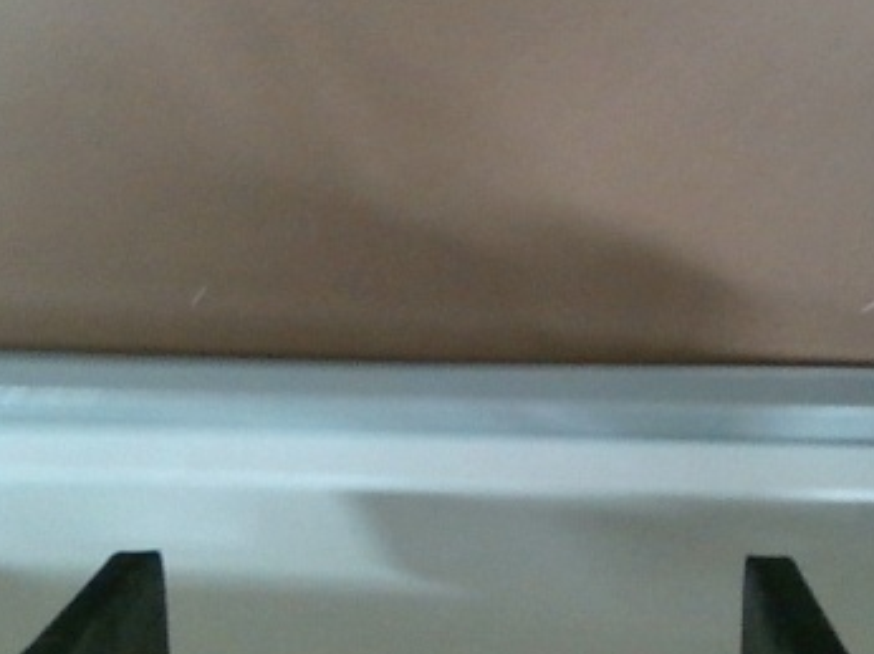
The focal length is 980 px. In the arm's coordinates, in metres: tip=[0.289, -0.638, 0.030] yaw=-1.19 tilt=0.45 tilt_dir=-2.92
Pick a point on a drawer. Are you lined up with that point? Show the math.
Drawer: pixel (463, 430)
Spot straight below the gripper: (467, 534)
Gap right in the image ≈ -0.001 m
Gap up in the image ≈ 0.019 m
Image right, in the arm's axes = (cos(yaw), sin(yaw)) = (cos(-1.19), sin(-1.19)) = (0.372, -0.928)
Image up, in the arm's axes = (-sin(yaw), cos(yaw)) = (0.928, 0.372)
Move = gap right × image right + gap up × image up = -0.001 × (0.372, -0.928) + 0.019 × (0.928, 0.372) = (0.017, 0.008) m
New position = tip + move = (0.289, -0.638) + (0.017, 0.008) = (0.306, -0.630) m
Distance to move = √(0.017² + 0.008²) = 0.019 m
Lined up (within 0.02 m)? 0.019 < 0.02, so yes
